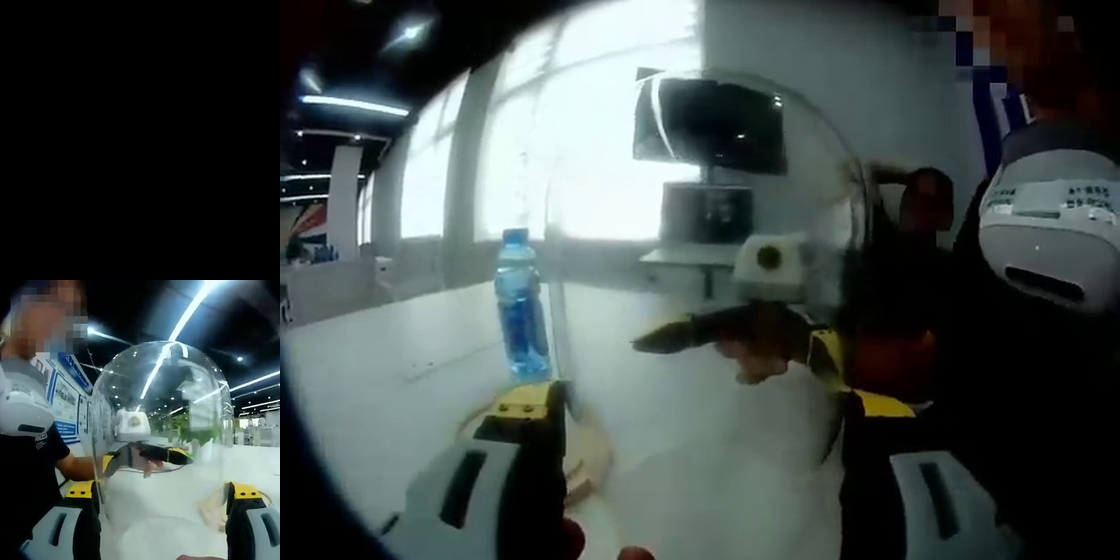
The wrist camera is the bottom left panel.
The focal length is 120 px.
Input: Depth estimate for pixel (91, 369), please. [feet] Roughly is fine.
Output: About 11 feet.
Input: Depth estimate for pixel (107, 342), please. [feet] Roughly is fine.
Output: About 8 feet.
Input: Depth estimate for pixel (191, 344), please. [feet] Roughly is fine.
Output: About 7 feet.
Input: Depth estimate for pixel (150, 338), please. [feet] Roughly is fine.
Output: About 7 feet.
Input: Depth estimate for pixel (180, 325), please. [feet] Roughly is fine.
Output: About 5 feet.
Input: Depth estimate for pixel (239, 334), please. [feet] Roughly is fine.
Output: About 5 feet.
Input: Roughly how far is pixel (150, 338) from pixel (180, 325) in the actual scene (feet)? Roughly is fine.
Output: About 3 feet.
